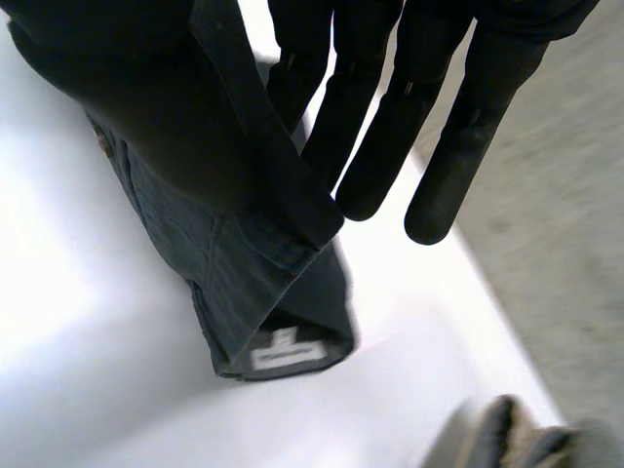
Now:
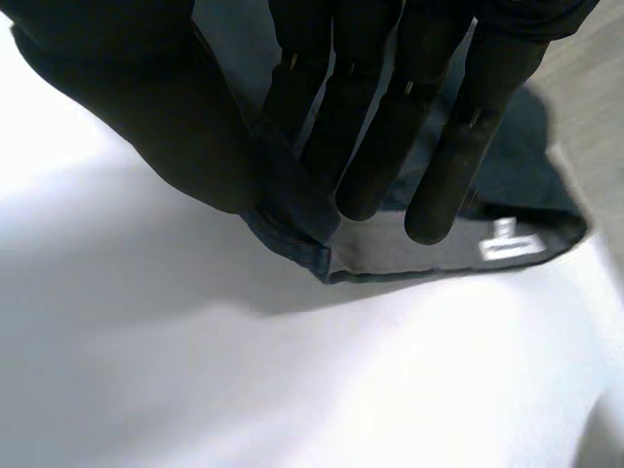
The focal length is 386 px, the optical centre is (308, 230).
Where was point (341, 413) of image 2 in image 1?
[236, 414]
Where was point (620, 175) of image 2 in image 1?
[492, 224]
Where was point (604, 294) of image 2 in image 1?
[485, 320]
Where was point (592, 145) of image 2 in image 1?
[470, 202]
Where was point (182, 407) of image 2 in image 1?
[129, 411]
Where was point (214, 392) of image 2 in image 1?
[149, 402]
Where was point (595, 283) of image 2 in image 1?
[476, 311]
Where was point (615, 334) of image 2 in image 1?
[493, 351]
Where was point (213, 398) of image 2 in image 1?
[148, 405]
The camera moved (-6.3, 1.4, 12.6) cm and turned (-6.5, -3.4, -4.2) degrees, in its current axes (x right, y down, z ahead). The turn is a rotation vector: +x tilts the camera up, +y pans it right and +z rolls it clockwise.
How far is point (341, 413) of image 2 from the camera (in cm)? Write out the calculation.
Match in image 1: (236, 414)
Lens distortion: small
Corrected for the turn = (236, 414) rotated by (6.5, 3.4, 4.2) degrees = (251, 357)
Shift in x = 251 - 341 = -90 px
Pixels from centre = 251 - 308 = -57 px
Depth = (focal length × move right - pixels from centre × move ahead) / shift = (386 × (-6.3) - (-57) × 12.6) / (-90) = (-2431.8 - (-718.2)) / (-90) = -1713.6 / (-90) = 19.0 cm
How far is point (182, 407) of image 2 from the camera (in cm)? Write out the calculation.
Match in image 1: (129, 411)
Lens distortion: small
Corrected for the turn = (129, 411) rotated by (6.5, 3.4, 4.2) degrees = (153, 345)
Shift in y = 345 - 407 = -62 px
Pixels from centre = 345 - 230 = 115 px
Depth = (focal length × move down - pixels from centre × move ahead) / shift = (386 × 1.4 - 115 × 12.6) / (-62) = (540.4 - 1449) / (-62) = -908.6 / (-62) = 14.7 cm
